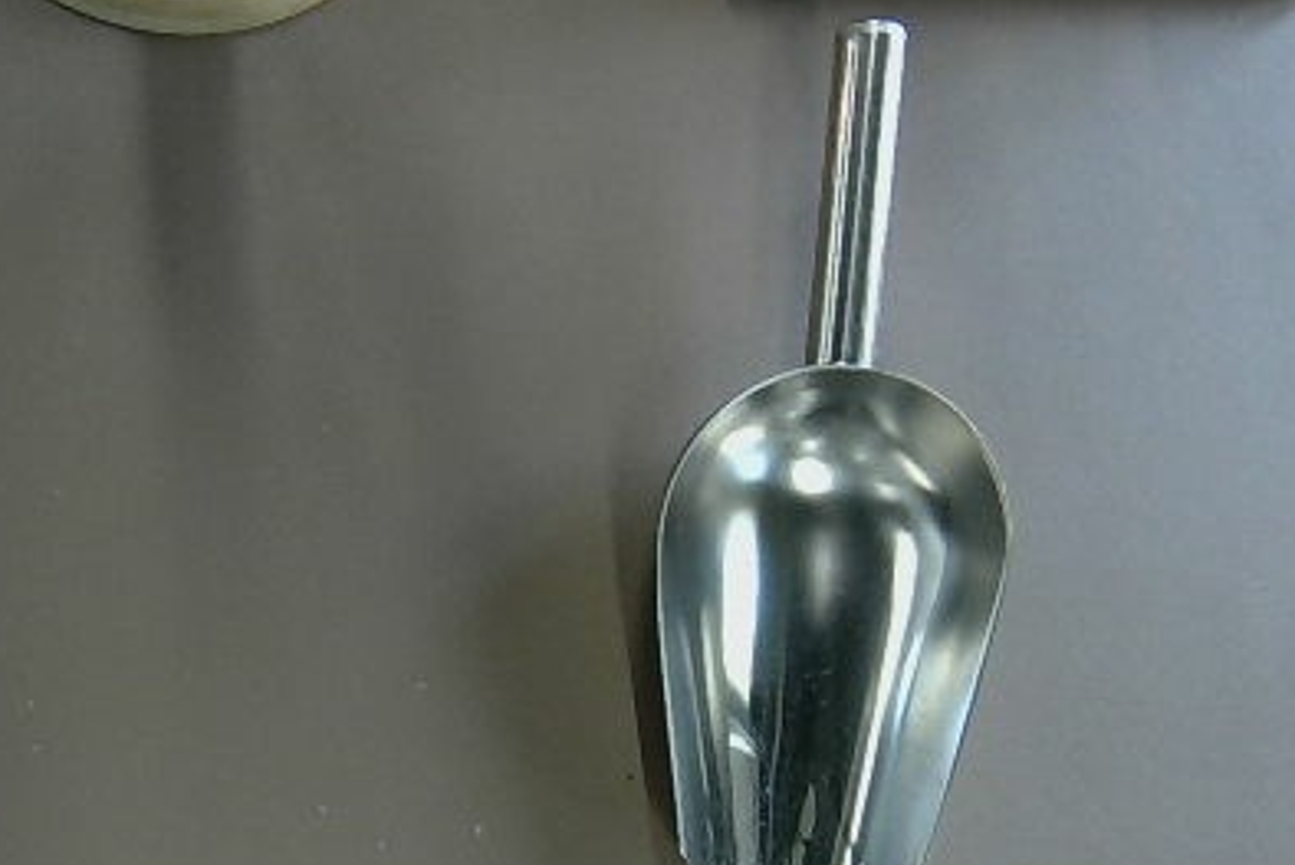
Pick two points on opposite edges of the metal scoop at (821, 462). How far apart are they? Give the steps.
True size ≈ 8.3 cm
Opposite edges: (682, 462), (990, 462)
Size in the image = 990 − 682 = 308 px
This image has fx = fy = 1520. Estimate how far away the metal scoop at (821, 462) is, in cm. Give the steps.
Distance from the camera = focal length × true size ÷ size in the image = 1520 × 8.3 ÷ 308 = 41.0 cm
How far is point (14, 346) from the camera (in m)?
0.419
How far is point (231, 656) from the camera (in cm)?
41.6
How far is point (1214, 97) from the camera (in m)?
0.483
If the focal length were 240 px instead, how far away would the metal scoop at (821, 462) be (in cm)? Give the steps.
Distance from the camera = focal length × true size ÷ size in the image = 240 × 8.3 ÷ 308 = 6.5 cm
